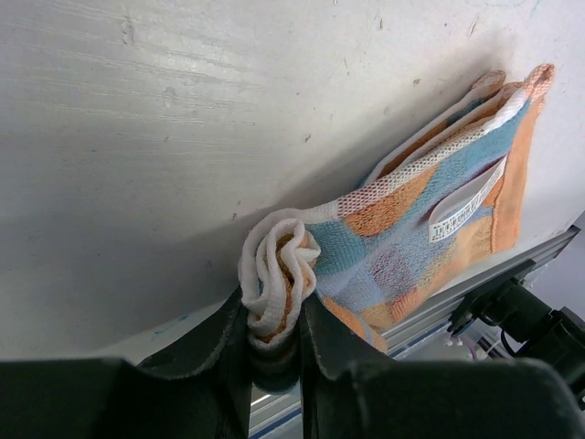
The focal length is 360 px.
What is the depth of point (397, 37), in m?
0.113
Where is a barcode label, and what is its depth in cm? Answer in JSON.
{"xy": [441, 229], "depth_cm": 16.8}
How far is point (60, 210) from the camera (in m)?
0.085
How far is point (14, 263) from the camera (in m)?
0.086
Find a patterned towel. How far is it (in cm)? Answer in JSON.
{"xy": [435, 208], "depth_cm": 15.6}
